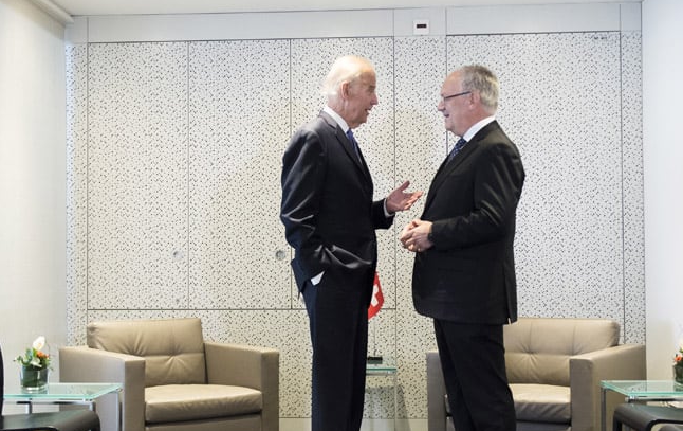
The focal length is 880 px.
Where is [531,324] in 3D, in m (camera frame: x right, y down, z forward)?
(1.15, 0.66, 5.37)

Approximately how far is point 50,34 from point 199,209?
150cm

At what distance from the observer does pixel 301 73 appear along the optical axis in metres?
6.00

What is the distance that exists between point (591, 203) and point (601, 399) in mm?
1733

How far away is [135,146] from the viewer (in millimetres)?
6006

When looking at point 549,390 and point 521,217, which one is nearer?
point 549,390

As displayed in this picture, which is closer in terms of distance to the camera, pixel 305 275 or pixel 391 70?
pixel 305 275

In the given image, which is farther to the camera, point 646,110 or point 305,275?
point 646,110

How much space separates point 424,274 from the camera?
3868 millimetres

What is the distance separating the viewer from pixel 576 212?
5.86 metres

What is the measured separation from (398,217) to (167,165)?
160 centimetres

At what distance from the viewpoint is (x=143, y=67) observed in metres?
6.01

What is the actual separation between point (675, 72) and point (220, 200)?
297 centimetres

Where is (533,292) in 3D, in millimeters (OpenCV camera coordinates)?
(1265, 509, 5857)

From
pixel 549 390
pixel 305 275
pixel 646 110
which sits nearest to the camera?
pixel 305 275

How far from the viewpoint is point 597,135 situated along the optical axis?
231 inches

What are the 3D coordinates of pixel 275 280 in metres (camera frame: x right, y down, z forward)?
(-0.44, 0.43, 5.92)

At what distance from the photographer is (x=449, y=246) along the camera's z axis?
12.1 feet

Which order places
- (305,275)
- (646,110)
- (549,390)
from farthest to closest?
(646,110), (549,390), (305,275)

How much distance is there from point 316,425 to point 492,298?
90cm

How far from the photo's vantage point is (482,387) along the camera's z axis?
3.73 m

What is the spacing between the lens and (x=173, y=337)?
539 cm

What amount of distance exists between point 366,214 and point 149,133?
8.87ft
